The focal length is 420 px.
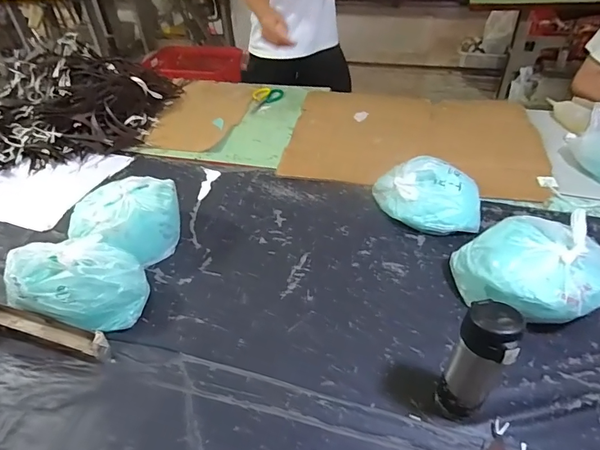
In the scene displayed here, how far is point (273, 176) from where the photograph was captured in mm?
1197

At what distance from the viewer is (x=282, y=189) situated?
1.137m

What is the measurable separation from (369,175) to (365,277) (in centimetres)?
38.0

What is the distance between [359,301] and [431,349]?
0.519ft

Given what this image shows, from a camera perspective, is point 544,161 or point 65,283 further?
point 544,161

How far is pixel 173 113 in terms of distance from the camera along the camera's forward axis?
4.879ft

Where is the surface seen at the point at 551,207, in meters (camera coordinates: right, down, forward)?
(0.609, -0.042, 1.064)

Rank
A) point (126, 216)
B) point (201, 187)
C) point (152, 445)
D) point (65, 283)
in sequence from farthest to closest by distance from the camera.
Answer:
point (201, 187)
point (126, 216)
point (65, 283)
point (152, 445)

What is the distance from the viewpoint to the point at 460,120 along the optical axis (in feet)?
4.649

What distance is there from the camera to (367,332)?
30.86 inches

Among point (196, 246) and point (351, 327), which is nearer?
point (351, 327)

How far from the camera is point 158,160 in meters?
1.270

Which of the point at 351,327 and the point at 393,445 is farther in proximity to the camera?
the point at 351,327

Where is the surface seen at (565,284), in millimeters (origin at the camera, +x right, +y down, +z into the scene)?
(435, 98, 721)

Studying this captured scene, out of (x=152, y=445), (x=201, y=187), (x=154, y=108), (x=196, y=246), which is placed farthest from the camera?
(x=154, y=108)

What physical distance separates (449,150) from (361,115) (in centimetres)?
33.0

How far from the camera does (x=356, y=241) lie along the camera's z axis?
0.961m

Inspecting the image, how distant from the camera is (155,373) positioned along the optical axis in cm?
70.4

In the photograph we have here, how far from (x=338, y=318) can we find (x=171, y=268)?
383 millimetres

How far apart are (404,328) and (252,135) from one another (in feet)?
2.733

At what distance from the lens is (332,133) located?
4.591ft

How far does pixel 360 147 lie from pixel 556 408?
33.63 inches

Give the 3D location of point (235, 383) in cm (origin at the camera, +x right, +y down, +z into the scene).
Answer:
(-11.0, 27.0, 70.5)
